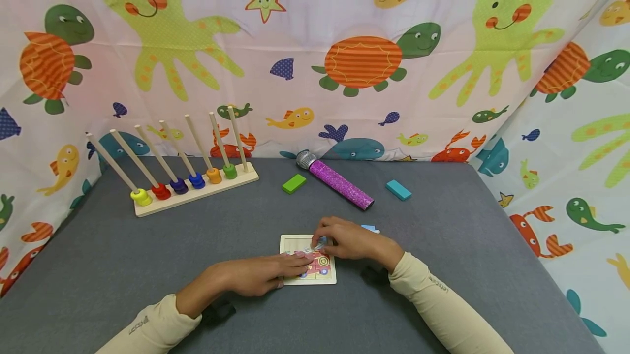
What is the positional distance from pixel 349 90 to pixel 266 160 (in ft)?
0.99

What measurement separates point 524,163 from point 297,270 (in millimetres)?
617

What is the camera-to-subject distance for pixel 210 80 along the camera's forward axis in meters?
0.50

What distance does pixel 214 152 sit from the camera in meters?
0.67

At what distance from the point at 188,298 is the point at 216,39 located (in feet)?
1.59

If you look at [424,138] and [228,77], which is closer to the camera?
[228,77]

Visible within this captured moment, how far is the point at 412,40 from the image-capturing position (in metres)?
0.44

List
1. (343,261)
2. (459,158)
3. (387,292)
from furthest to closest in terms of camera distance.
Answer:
(459,158) → (343,261) → (387,292)

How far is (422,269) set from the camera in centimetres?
37.7

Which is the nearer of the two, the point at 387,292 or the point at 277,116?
the point at 387,292

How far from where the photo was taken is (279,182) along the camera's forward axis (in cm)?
60.8

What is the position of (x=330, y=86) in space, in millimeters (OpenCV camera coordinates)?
(36, -219, 515)

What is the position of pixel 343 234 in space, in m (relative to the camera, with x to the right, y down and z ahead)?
(0.053, 0.113, 0.428)

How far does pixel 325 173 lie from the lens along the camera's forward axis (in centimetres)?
60.3

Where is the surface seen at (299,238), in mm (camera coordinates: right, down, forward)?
(-30, 146, 509)

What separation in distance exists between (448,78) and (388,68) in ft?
0.43

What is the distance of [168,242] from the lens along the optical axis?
0.49 meters

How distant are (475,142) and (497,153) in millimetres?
82

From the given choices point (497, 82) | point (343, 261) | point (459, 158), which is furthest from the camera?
point (459, 158)

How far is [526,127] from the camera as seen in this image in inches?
23.70

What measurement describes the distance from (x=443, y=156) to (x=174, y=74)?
713 millimetres

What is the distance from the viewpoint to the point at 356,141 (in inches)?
25.05

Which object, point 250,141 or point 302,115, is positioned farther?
point 250,141
